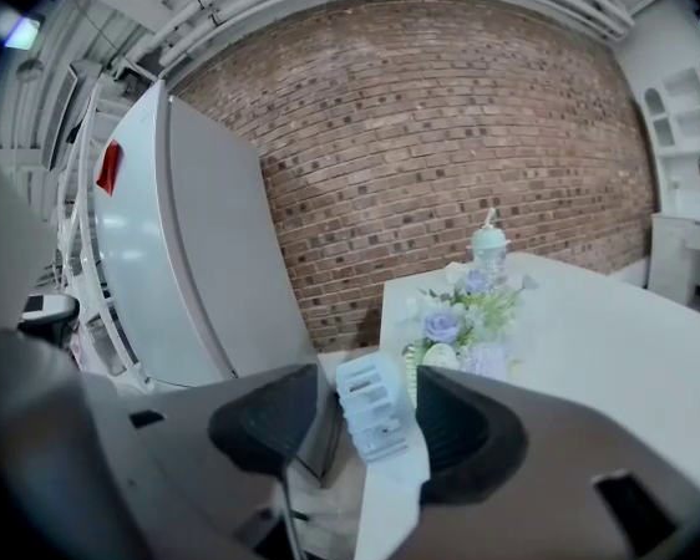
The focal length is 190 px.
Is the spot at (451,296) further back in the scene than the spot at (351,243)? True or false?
False
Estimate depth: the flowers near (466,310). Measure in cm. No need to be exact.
About 18 centimetres
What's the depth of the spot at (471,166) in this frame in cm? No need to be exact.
About 68 centimetres
